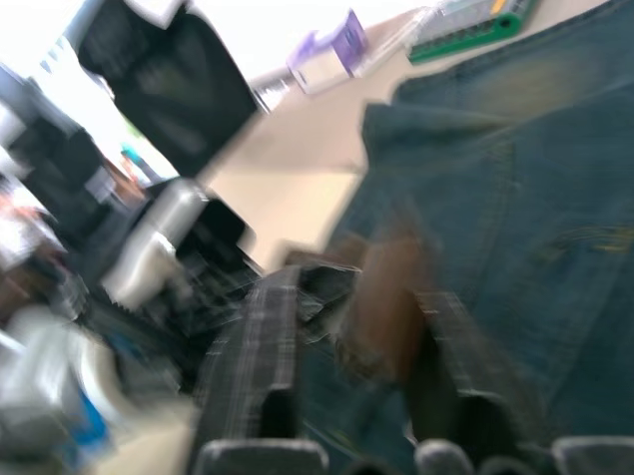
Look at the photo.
(1) Which sits closer to the camera, the spot at (496, 21) or the spot at (580, 307), in this frame?
Solution: spot at (580, 307)
(2) Which sits closer to the camera, the spot at (356, 405) or the spot at (416, 35), in this frame?
Solution: spot at (356, 405)
(3) Which sits closer to the camera, the spot at (448, 370) or the spot at (599, 112), in this frame?
Solution: spot at (448, 370)
(4) What's the depth of the spot at (382, 190) in this frame? Answer in inches. Digits only.
Solution: 14.4
(5) need distance the spot at (580, 307) to the spot at (382, 190)
Answer in inches. Digits only.
Solution: 7.8
